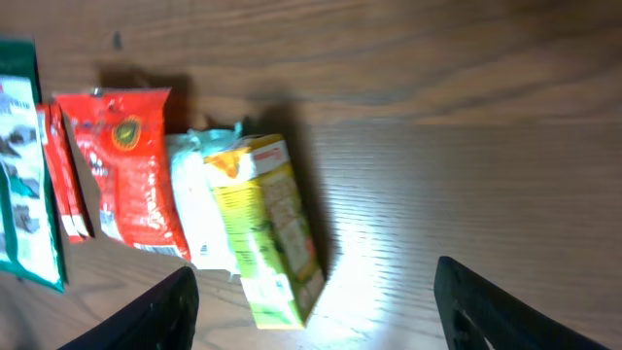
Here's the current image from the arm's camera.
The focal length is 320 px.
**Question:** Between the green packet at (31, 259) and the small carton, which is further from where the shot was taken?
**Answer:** The green packet.

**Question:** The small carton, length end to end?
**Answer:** About 134 mm.

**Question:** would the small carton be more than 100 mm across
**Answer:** No.

